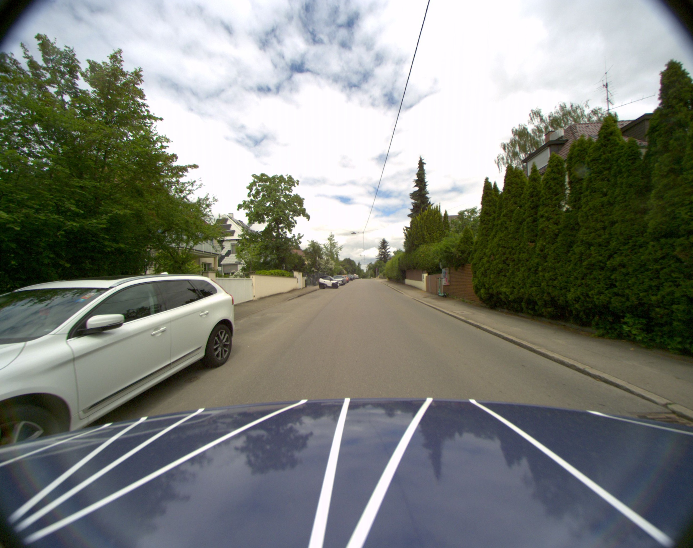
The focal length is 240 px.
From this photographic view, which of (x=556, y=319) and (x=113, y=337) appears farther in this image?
(x=556, y=319)

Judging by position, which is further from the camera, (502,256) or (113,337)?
(502,256)

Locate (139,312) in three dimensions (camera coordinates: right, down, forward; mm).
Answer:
(-2626, 448, 3073)

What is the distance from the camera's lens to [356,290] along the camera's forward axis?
24.7 meters

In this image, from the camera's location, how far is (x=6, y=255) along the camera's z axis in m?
5.02

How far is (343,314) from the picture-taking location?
33.9 ft

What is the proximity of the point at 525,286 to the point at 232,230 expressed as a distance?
1426 inches

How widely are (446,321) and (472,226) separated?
1305 cm

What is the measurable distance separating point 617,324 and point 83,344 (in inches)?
342

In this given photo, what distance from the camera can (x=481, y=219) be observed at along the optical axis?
9.73 m

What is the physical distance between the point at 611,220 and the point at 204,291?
825cm

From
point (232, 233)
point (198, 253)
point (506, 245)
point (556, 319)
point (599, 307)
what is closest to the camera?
point (599, 307)

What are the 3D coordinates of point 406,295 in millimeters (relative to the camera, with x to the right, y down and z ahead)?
(4396, 1363, 18155)

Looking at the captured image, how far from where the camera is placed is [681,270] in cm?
403

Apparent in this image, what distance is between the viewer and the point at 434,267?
19.5m

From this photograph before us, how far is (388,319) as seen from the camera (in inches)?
349

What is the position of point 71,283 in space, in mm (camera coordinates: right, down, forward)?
(-6713, 157, 5913)

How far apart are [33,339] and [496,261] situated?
11058mm

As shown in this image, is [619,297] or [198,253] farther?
[198,253]

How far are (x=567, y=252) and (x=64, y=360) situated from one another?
8975mm

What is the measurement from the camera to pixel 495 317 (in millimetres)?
8554

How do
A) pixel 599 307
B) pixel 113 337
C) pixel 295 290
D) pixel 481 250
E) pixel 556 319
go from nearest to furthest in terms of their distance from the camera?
1. pixel 113 337
2. pixel 599 307
3. pixel 556 319
4. pixel 481 250
5. pixel 295 290

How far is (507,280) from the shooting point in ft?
27.5
